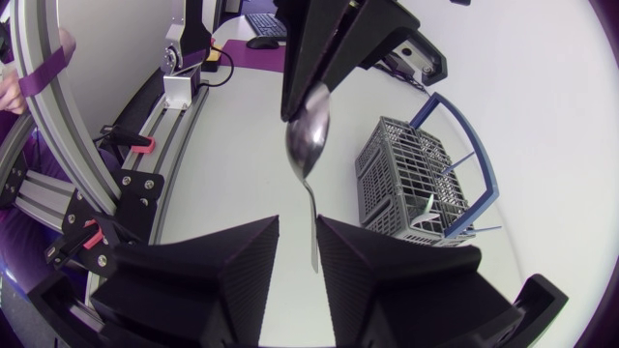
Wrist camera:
Please report the distance between the lens and point (309, 250).
That's 29.9 cm.
Out of point (377, 296) and point (339, 255), which is closer in?
point (377, 296)
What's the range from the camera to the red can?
I don't see any red can in this image.
Where in the image do you see the cutlery basket, and how far from the camera (in centimetres)?
(411, 179), 27.3 cm
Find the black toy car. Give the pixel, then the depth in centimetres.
I can't see the black toy car here.
